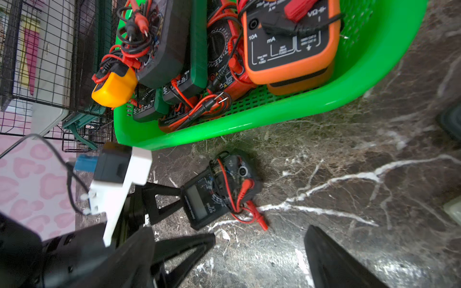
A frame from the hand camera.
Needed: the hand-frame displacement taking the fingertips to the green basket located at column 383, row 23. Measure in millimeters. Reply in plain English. Move the gripper 99 mm to the right, 107 mm up and 64 mm forward.
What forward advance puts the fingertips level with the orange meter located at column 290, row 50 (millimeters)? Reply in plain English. 87 mm in the pointing direction.
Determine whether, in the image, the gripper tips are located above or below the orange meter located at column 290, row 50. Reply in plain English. In the image, the gripper tips are below the orange meter located at column 290, row 50.
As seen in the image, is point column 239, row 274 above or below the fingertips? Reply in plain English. Point column 239, row 274 appears below the fingertips in the image.
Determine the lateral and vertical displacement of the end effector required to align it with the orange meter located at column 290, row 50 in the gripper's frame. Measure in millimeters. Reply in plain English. Translate 49 mm to the right and 93 mm up.
